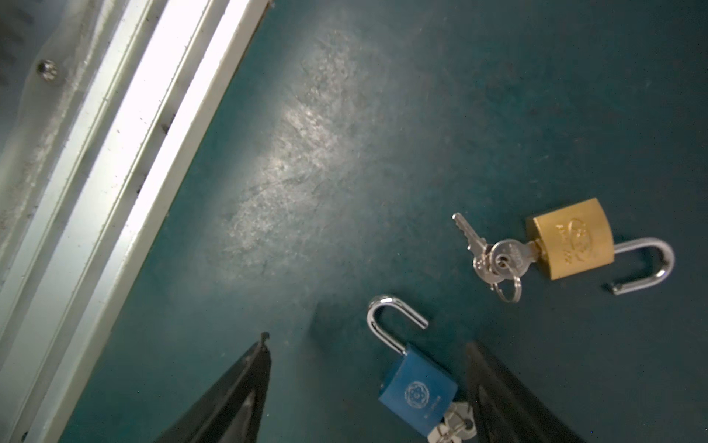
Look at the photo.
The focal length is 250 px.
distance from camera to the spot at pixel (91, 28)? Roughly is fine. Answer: About 13 cm.
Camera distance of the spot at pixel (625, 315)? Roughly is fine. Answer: About 10 cm.
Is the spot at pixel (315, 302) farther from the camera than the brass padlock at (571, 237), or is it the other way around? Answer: The spot at pixel (315, 302).
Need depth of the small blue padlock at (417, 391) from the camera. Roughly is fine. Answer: About 10 cm.
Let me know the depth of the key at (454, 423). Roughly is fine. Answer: About 11 cm.
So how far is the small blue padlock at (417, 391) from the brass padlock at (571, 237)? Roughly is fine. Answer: About 8 cm.
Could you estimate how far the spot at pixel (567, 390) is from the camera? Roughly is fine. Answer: About 11 cm.
